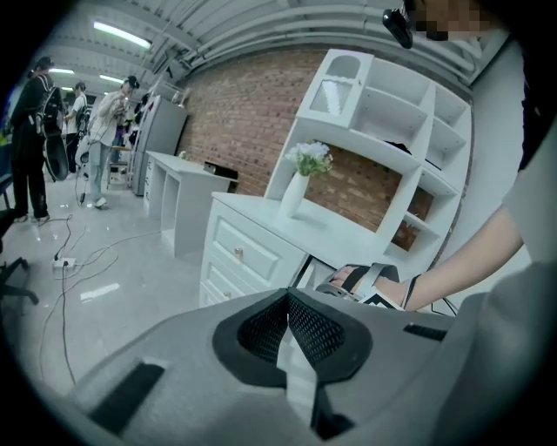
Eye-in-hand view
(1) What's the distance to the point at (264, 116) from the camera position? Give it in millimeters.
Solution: I'd estimate 997 millimeters.
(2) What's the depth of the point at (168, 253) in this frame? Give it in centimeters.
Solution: Somewhere near 92.0 centimeters.
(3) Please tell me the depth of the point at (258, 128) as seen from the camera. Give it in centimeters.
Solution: Estimated at 103.2 centimeters.
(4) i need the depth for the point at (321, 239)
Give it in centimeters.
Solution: 41.5 centimeters or so.
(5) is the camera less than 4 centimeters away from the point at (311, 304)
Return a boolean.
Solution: False
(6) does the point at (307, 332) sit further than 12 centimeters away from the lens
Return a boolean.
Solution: False
